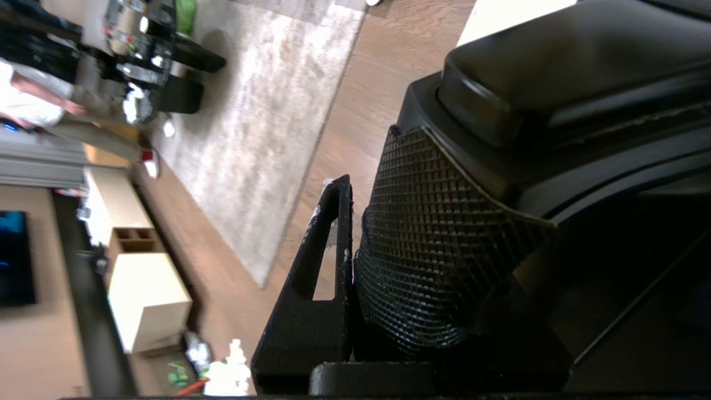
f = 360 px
Question: Which would the camera see as farther away: the spot at (193,29) or the spot at (421,17)? Tell me briefly.
Answer: The spot at (193,29) is further away.

Question: Pick the farther one: the spot at (81,223) or the spot at (261,289). Tell me briefly.
Answer: The spot at (81,223) is deeper.

Question: What depth would a depth sensor at the camera report for the spot at (233,347)? Tell me briefly.
Answer: I'd say 229 centimetres.

Question: Let me know the depth of the spot at (286,153). Tell me briefly.
Answer: Around 202 centimetres.

Question: Measure the spot at (261,289) to the spot at (73,330), straight line. Tell me briefly.
Answer: Somewhere around 146 centimetres.

